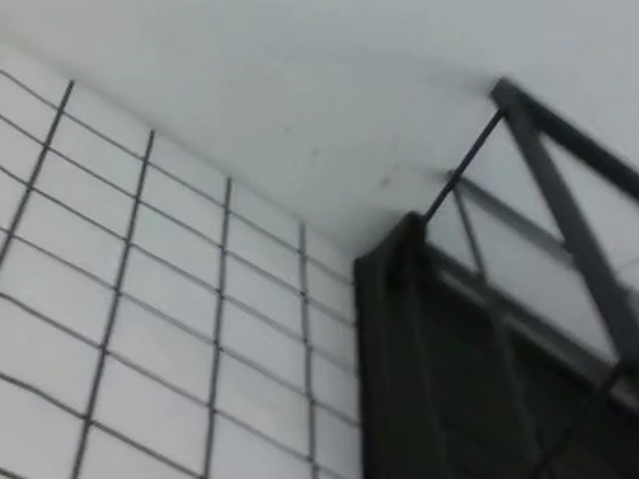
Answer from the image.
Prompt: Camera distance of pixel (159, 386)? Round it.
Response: 0.41 metres, roughly.

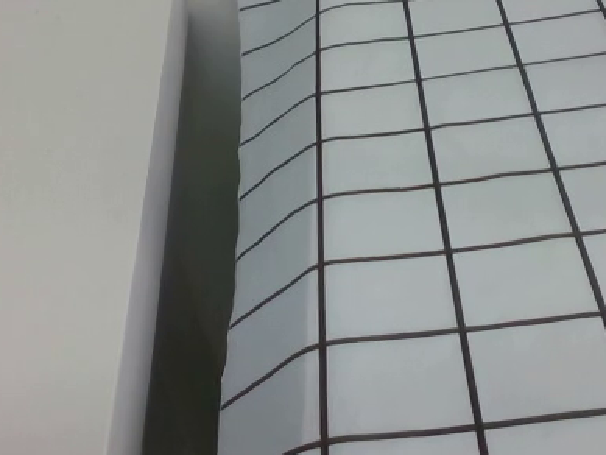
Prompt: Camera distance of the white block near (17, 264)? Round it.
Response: 0.36 metres, roughly.

